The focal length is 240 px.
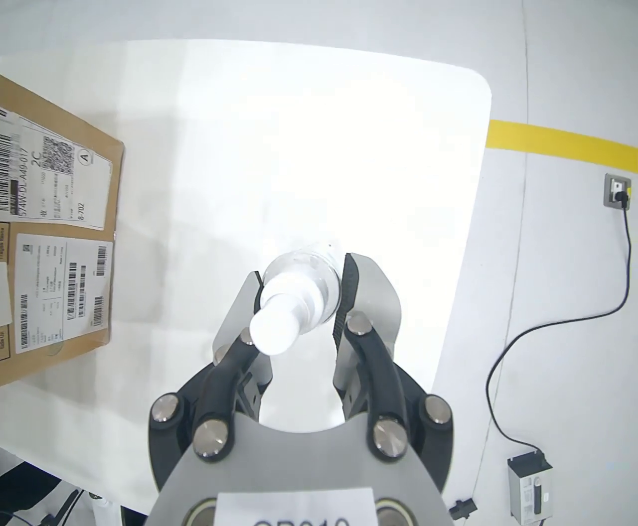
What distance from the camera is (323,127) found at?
24.0 centimetres

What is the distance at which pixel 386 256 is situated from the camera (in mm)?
242

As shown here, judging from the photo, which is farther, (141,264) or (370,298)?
(141,264)

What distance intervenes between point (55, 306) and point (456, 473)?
1.20 m

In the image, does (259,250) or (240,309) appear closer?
(240,309)

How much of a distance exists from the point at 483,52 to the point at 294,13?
724mm

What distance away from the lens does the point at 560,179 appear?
764mm

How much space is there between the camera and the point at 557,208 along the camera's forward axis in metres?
0.76

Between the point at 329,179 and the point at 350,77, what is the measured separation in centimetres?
10.6

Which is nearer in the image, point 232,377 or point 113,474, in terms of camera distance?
point 232,377

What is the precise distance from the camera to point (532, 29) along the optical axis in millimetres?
772

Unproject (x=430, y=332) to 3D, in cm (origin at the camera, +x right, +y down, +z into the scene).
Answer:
(12.1, 7.5, 24.2)

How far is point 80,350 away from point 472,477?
3.967 ft

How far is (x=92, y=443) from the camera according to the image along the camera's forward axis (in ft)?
0.94

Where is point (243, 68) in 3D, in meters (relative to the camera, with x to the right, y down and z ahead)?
(-0.071, -0.201, 0.243)

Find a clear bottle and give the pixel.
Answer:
(298,291)

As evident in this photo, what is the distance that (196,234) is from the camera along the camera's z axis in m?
0.26

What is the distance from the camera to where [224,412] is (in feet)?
0.21
